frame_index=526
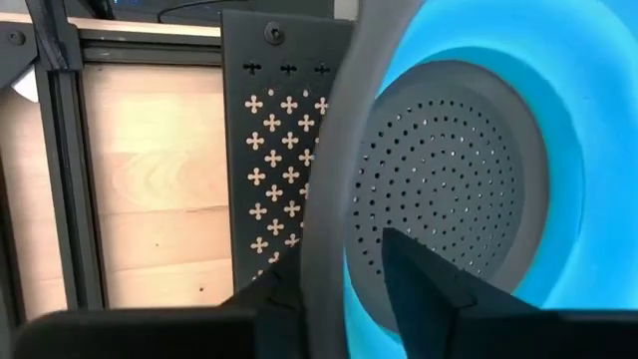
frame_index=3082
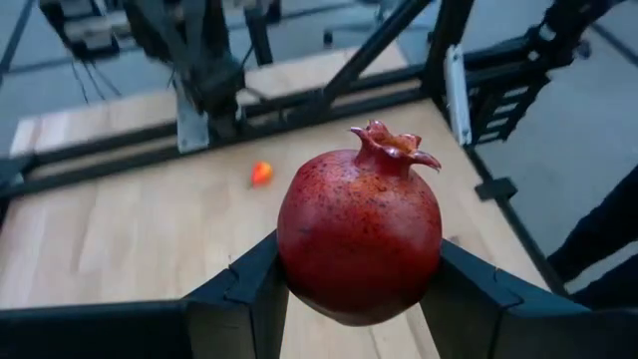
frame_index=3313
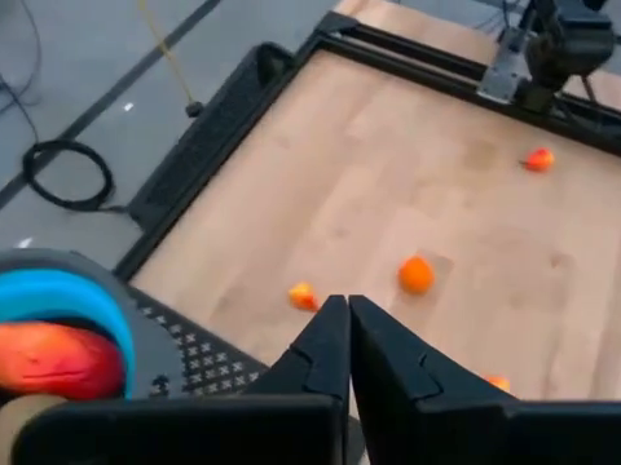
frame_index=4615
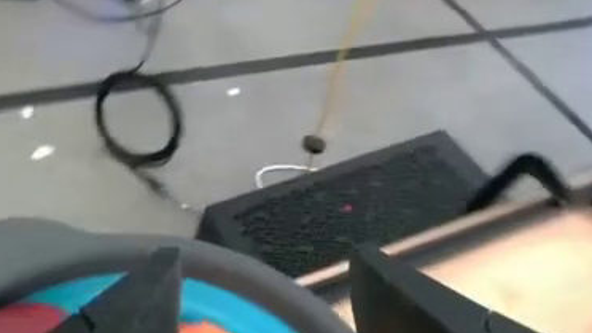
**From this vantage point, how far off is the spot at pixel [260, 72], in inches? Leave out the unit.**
78.9

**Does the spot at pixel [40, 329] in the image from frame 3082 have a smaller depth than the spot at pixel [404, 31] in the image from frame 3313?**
Yes

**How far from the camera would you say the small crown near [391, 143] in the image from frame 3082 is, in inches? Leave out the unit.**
3.1

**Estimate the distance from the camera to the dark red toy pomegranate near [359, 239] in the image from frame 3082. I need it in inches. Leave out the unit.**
2.9

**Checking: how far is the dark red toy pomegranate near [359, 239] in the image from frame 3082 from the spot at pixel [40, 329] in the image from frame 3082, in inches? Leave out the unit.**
2.1

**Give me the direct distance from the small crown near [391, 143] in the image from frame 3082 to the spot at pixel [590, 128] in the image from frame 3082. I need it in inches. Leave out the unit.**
77.6

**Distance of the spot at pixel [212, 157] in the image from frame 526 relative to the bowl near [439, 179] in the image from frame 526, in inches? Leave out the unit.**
7.3

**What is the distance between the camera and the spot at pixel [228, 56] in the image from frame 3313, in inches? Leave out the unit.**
79.0

